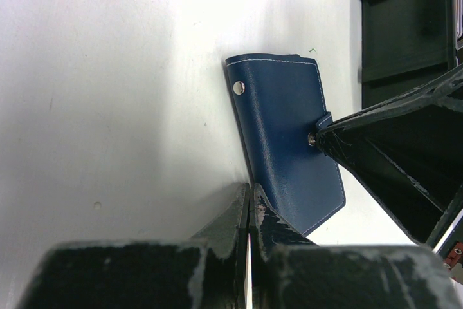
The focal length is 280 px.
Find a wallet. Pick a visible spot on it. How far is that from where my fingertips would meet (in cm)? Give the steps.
Where the fingertips would meet: at (249, 190), depth: about 14.9 cm
Wallet: at (276, 88), depth: about 15.6 cm
Forward = object depth - fingertip depth = 15.6 - 14.9 = 0.7 cm
Right of the fingertips: about 1.5 cm
Down from the fingertips: about -5.6 cm
Distance = sqrt(forward^2 + right^2 + down^2) = sqrt(0.7^2 + 1.5^2 + (-5.6)^2) = 5.8 cm
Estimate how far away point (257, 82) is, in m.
0.147
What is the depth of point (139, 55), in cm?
11.6
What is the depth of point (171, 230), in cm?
12.2
